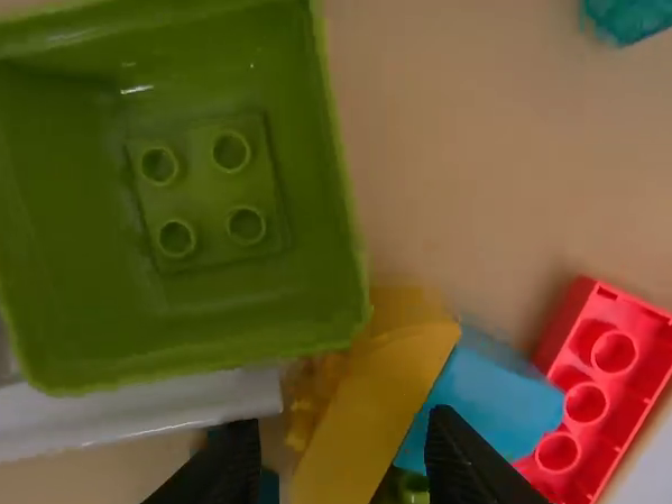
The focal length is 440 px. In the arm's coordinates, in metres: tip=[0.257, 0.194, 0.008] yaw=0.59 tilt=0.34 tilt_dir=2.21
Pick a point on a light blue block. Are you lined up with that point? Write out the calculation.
Light blue block: pixel (489, 392)
Spot straight below the gripper: (345, 422)
Error right in the picture ≈ 0.033 m
Error up in the picture ≈ 0.007 m
Picture right, in the arm's axes = (cos(yaw), sin(yaw)) = (cos(0.59), sin(0.59)) = (0.831, 0.556)
Picture up, in the arm's axes = (-sin(yaw), cos(yaw)) = (-0.556, 0.831)
Move = error right × picture right + error up × picture up = 0.033 × (0.831, 0.556) + 0.007 × (-0.556, 0.831) = (0.024, 0.024) m
New position = tip + move = (0.257, 0.194) + (0.024, 0.024) = (0.281, 0.218) m
Length of the move = √(0.024² + 0.024²) = 0.034 m
Lined up (within 0.02 m)? 0.034 ≥ 0.02, so no
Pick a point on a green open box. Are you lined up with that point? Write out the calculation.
Green open box: pixel (176, 226)
Spot straight below the gripper: (345, 422)
Error right in the picture ≈ -0.043 m
Error up in the picture ≈ 0.044 m
Picture right, in the arm's axes = (cos(yaw), sin(yaw)) = (cos(0.59), sin(0.59)) = (0.831, 0.556)
Picture up, in the arm's axes = (-sin(yaw), cos(yaw)) = (-0.556, 0.831)
Move = error right × picture right + error up × picture up = -0.043 × (0.831, 0.556) + 0.044 × (-0.556, 0.831) = (-0.060, 0.013) m
New position = tip + move = (0.257, 0.194) + (-0.060, 0.013) = (0.197, 0.207) m
Length of the move = √((-0.060)² + 0.013²) = 0.061 m
Lined up (within 0.02 m)? 0.061 ≥ 0.02, so no
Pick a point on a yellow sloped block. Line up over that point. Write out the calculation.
Yellow sloped block: pixel (361, 432)
Spot straight below the gripper: (345, 422)
Error right in the picture ≈ 0.004 m
Error up in the picture ≈ -0.003 m
Picture right, in the arm's axes = (cos(yaw), sin(yaw)) = (cos(0.59), sin(0.59)) = (0.831, 0.556)
Picture up, in the arm's axes = (-sin(yaw), cos(yaw)) = (-0.556, 0.831)
Move = error right × picture right + error up × picture up = 0.004 × (0.831, 0.556) + (-0.003) × (-0.556, 0.831) = (0.005, 0.000) m
New position = tip + move = (0.257, 0.194) + (0.005, 0.000) = (0.262, 0.194) m
Length of the move = √(0.005² + 0.000²) = 0.005 m
Lined up before the move (within 0.02 m)? 0.005 < 0.02, so yes
